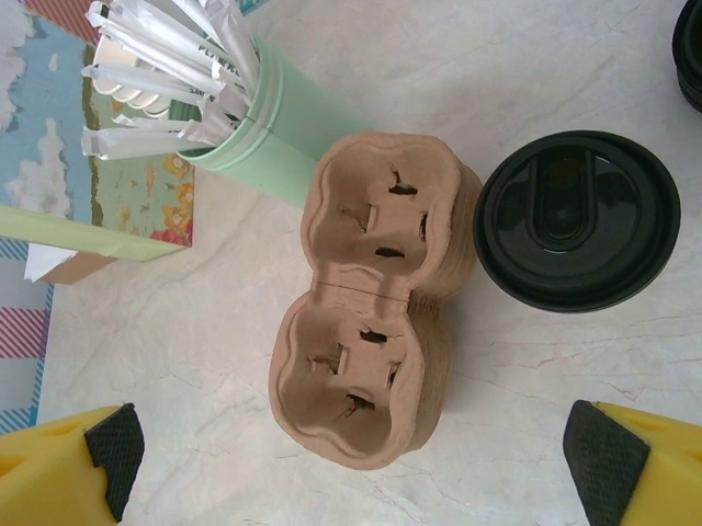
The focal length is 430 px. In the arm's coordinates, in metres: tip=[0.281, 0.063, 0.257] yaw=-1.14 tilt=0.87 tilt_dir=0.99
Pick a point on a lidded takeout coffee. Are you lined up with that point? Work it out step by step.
Lidded takeout coffee: pixel (576, 218)
Spot straight below the gripper: (545, 389)
Error right in the picture ≈ 0.042 m
Error up in the picture ≈ 0.079 m
Picture right, in the arm's axes = (cos(yaw), sin(yaw)) = (cos(-1.14), sin(-1.14)) = (0.418, -0.909)
Picture up, in the arm's axes = (-sin(yaw), cos(yaw)) = (0.909, 0.418)
Move = error right * picture right + error up * picture up = 0.042 * (0.418, -0.909) + 0.079 * (0.909, 0.418) = (0.089, -0.005) m
New position = tip + move = (0.281, 0.063) + (0.089, -0.005) = (0.370, 0.058) m
Distance to move = sqrt(0.089^2 + (-0.005)^2) = 0.089 m
Lined up (within 0.02 m)? 0.089 >= 0.02, so no
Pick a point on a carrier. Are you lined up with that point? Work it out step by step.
Carrier: pixel (366, 296)
Spot straight below the gripper: (545, 389)
Error right in the picture ≈ -0.081 m
Error up in the picture ≈ 0.059 m
Picture right, in the arm's axes = (cos(yaw), sin(yaw)) = (cos(-1.14), sin(-1.14)) = (0.418, -0.909)
Picture up, in the arm's axes = (-sin(yaw), cos(yaw)) = (0.909, 0.418)
Move = error right * picture right + error up * picture up = -0.081 * (0.418, -0.909) + 0.059 * (0.909, 0.418) = (0.020, 0.098) m
New position = tip + move = (0.281, 0.063) + (0.020, 0.098) = (0.301, 0.161) m
Distance to move = sqrt(0.020^2 + 0.098^2) = 0.100 m
Lined up (within 0.02 m)? 0.100 >= 0.02, so no
